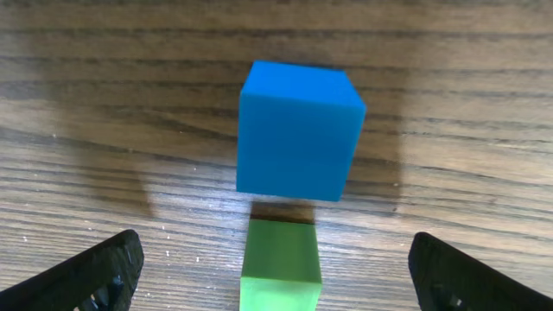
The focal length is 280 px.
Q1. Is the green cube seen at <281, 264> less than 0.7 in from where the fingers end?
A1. Yep

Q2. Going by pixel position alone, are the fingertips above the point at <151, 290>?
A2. Yep.

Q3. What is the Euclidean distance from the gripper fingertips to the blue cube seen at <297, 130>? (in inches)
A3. It's 2.0 in.

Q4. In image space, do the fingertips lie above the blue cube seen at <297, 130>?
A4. Nope.

